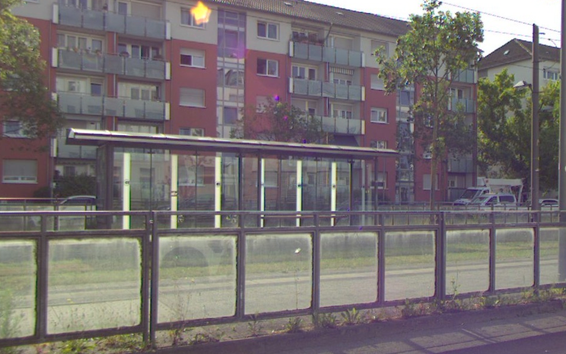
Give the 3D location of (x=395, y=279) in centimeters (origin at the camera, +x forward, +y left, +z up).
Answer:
(723, -141, -124)

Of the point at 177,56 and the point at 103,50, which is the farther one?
the point at 177,56

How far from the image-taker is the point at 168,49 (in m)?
40.6

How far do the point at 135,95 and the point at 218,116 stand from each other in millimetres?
6909

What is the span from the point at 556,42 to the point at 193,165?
118 ft

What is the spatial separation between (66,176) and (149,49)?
40.4ft

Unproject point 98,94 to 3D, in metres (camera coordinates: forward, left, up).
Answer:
(38.25, 11.55, 5.02)

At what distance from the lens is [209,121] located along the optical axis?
137 ft

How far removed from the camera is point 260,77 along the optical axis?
43.5 meters

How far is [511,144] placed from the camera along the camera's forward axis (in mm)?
59299

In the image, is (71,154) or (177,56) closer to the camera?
(71,154)

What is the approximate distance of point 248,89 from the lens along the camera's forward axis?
4312 cm

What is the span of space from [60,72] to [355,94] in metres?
21.6

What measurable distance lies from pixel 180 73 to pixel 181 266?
104ft

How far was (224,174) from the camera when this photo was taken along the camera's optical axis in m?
42.3

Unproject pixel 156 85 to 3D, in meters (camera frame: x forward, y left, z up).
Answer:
(41.26, 8.58, 6.05)

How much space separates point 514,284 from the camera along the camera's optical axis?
6183 millimetres

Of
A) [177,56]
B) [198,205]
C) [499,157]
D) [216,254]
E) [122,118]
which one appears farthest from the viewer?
[499,157]

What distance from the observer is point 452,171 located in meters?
53.4

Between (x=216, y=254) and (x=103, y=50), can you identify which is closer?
(x=216, y=254)

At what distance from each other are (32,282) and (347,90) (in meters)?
39.6

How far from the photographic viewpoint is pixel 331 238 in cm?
1585

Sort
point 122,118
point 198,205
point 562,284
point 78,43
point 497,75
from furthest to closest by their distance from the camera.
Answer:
1. point 497,75
2. point 122,118
3. point 78,43
4. point 562,284
5. point 198,205
